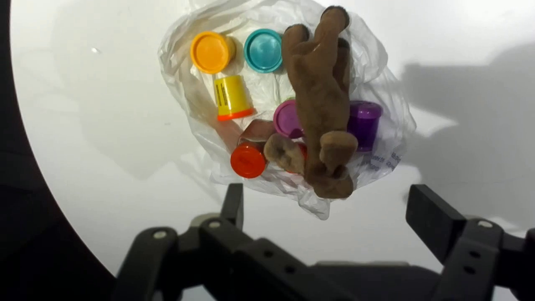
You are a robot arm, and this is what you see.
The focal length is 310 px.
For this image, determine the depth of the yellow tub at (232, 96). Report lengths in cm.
~41.4 cm.
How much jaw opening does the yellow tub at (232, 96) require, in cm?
~4.5 cm.
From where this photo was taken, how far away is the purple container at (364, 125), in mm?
~396 mm.
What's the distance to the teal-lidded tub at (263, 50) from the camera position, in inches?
~14.7 in.
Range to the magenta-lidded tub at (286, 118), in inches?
~15.7 in.
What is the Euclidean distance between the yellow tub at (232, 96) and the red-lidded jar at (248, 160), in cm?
~9.9 cm.
